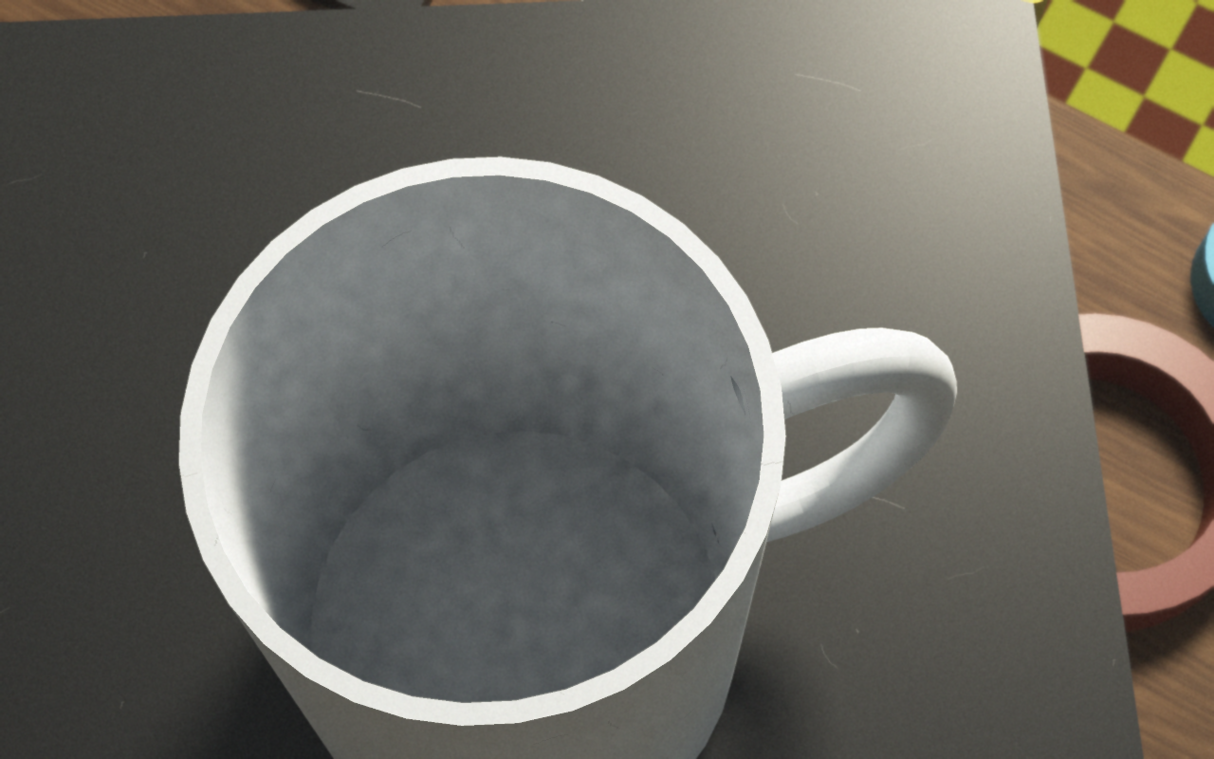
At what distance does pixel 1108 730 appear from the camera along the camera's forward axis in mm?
368

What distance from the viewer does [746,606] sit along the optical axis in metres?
0.30

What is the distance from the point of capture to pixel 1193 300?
0.68 m

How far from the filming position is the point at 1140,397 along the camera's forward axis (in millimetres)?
662

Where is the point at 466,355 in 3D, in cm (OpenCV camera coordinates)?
(-2.5, -0.4, 34.8)

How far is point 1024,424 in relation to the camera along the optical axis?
392mm

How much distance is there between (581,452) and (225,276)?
0.09m

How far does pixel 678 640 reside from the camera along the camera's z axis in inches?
10.25

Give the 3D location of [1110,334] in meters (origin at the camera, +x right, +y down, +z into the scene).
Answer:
(0.167, -0.015, 0.645)

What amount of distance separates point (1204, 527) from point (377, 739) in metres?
0.42

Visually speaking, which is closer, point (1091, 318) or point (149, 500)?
point (149, 500)

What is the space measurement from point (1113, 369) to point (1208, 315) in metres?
0.04

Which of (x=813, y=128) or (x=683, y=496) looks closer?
(x=683, y=496)

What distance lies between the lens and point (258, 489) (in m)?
0.31

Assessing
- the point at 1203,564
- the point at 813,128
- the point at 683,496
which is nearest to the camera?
the point at 683,496

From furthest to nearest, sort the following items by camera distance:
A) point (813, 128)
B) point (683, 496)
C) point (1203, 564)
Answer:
point (1203, 564)
point (813, 128)
point (683, 496)

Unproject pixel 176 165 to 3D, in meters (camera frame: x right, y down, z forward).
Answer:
(-0.092, -0.046, 0.414)

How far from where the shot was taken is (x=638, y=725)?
286mm

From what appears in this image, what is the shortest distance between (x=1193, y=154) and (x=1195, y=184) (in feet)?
2.83

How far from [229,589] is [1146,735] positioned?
0.43m

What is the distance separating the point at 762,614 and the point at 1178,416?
323mm

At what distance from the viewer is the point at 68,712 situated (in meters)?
0.37
